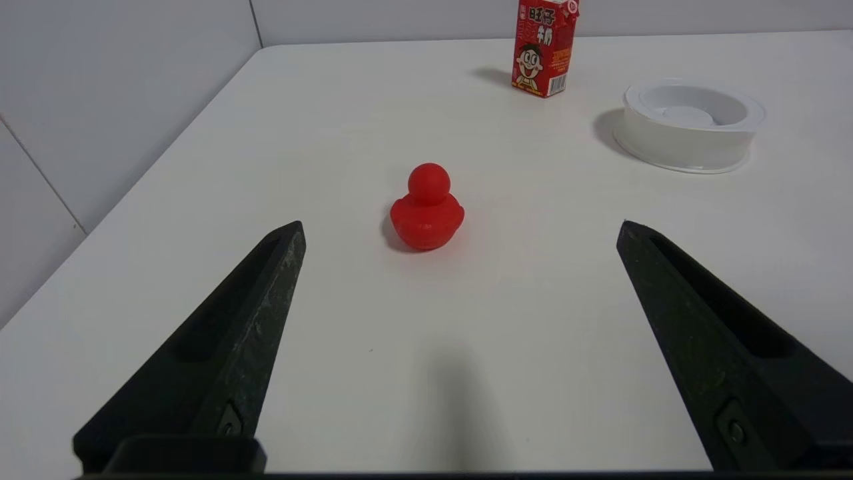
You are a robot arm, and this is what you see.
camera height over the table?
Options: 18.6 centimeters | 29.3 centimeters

18.6 centimeters

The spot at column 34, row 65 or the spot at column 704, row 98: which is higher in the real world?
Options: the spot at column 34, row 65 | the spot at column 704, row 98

the spot at column 34, row 65

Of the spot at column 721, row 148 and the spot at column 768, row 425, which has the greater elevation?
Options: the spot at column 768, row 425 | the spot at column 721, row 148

the spot at column 768, row 425

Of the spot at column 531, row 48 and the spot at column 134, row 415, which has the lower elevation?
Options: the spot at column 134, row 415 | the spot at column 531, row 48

the spot at column 531, row 48

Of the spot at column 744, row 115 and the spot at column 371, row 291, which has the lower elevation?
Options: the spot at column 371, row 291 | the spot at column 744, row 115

the spot at column 371, row 291

